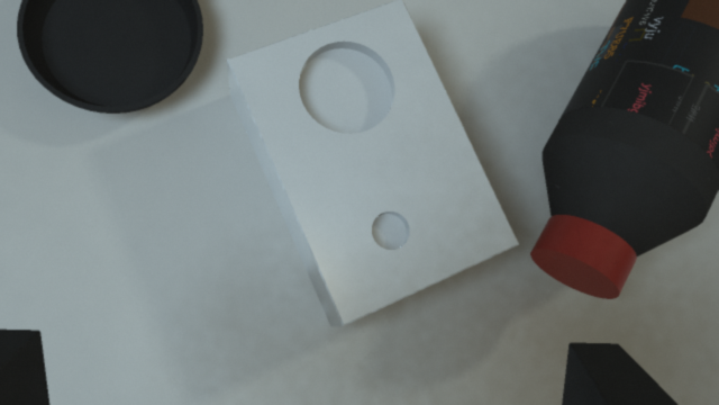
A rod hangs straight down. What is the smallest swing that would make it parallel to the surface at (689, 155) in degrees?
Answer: Around 82°.
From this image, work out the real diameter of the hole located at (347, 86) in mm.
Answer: Around 31 millimetres.
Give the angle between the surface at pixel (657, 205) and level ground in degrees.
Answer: Around 35°.
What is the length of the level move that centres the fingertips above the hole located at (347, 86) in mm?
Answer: Around 86 millimetres.
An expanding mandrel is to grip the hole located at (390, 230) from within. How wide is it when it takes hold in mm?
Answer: Around 12 millimetres.
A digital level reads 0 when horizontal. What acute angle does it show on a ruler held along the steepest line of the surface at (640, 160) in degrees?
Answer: Around 36°.
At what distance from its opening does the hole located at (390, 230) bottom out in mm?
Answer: Around 5 millimetres.
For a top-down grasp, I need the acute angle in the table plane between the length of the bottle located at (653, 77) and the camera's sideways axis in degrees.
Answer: Around 58°.
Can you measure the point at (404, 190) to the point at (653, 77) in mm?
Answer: Around 85 millimetres.
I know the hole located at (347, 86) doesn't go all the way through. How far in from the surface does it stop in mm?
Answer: Around 6 millimetres.
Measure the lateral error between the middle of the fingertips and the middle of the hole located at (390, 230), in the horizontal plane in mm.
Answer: Around 50 millimetres.
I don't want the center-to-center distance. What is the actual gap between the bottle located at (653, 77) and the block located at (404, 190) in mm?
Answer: Around 7 millimetres.
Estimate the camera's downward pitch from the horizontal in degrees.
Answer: Around 76°.
